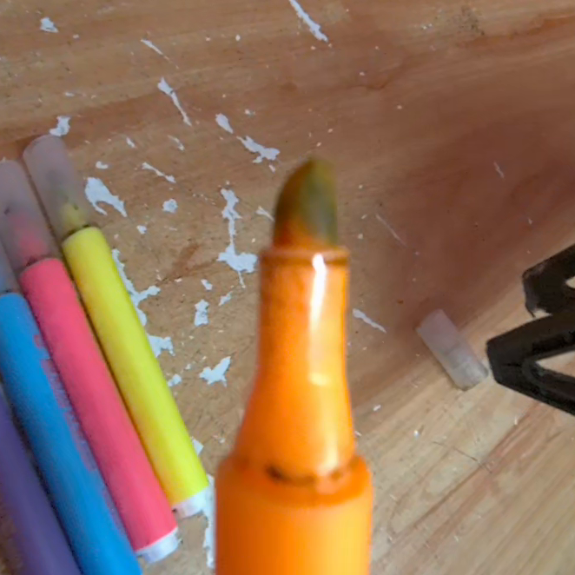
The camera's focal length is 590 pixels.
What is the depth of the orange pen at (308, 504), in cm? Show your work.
Physical size ≈ 1.3 cm
Edge pixels: (216, 502), (371, 507)
Size in the image = √((371 − 216)² + (507 − 502)²) = 155 px
Depth = focal length × physical size / size in the image = 590 × 1.3 / 155 = 4.9 cm
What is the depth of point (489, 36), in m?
0.391
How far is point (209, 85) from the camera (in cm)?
26.8
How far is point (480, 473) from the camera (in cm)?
27.0
